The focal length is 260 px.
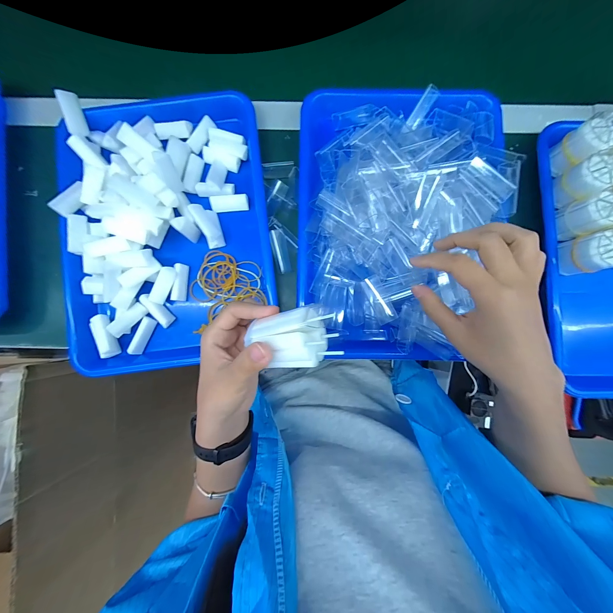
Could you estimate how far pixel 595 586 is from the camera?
15.1 centimetres

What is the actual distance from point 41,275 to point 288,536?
439mm

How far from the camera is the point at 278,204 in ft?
1.106

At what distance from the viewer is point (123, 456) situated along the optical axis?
21.14 inches

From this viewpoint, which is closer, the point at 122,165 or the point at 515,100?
the point at 122,165

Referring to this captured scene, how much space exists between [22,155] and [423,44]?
97.7 cm

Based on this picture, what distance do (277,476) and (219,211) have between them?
0.305 m

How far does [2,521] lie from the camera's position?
371 mm

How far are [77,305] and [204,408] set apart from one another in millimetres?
215

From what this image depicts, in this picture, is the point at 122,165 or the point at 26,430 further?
the point at 26,430

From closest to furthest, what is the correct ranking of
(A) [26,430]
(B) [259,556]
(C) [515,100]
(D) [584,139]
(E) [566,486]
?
(B) [259,556]
(E) [566,486]
(D) [584,139]
(A) [26,430]
(C) [515,100]

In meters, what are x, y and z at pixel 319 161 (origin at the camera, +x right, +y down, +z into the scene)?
(0.016, -0.183, 0.328)

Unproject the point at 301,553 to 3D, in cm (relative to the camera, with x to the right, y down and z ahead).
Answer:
(-0.4, 18.1, 19.0)

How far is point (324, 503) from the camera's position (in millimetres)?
213

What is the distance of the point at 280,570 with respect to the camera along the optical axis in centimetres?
16.7

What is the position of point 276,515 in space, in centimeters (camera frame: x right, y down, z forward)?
(-2.3, 16.2, 20.0)

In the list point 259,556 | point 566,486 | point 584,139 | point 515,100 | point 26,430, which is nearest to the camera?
point 259,556

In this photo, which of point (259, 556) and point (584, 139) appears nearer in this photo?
point (259, 556)

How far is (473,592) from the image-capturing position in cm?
16.0

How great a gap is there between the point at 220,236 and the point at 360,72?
86.0 cm

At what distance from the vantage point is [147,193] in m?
0.295

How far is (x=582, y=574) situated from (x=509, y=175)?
1.079ft

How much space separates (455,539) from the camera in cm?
18.3
